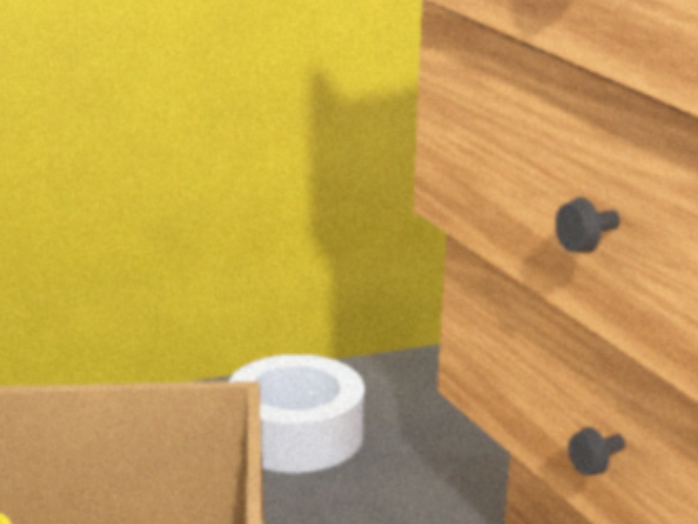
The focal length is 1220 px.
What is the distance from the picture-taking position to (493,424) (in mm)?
789

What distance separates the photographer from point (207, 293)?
1.40m

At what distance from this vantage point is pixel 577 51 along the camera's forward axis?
1.890ft

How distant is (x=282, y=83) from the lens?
4.352ft

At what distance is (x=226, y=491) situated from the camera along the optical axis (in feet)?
2.74
